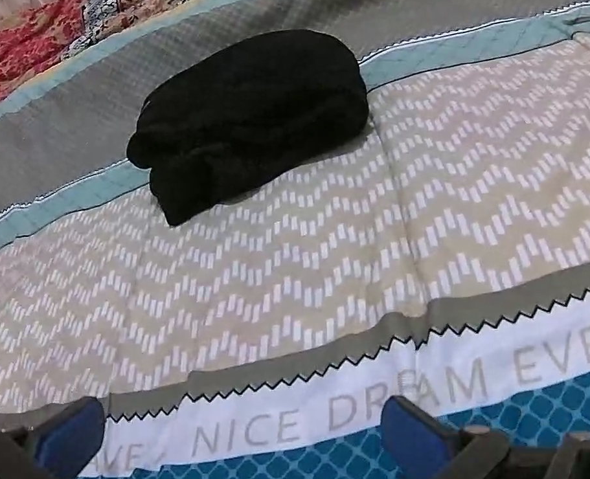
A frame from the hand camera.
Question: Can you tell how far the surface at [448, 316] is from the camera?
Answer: Looks like 225 millimetres.

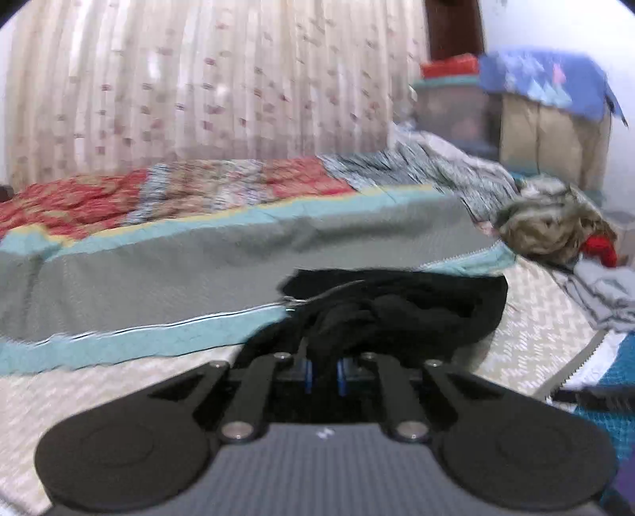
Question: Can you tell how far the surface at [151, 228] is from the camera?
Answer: Looks like 601 millimetres.

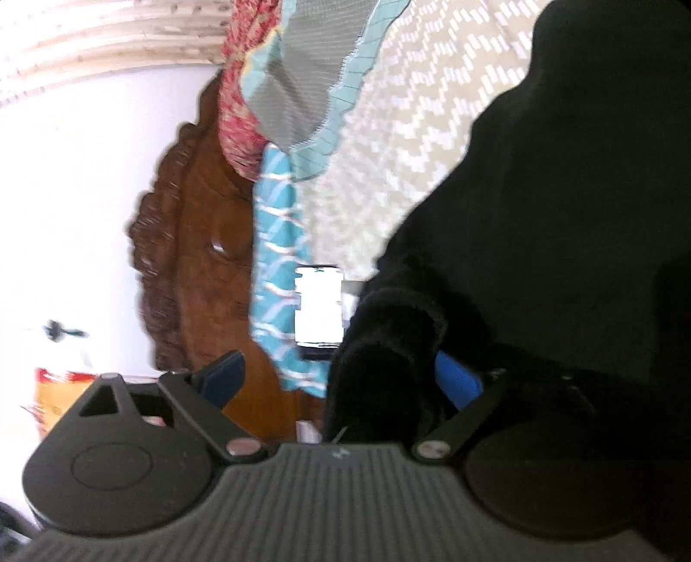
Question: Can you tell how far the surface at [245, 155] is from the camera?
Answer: Looks like 852 millimetres.

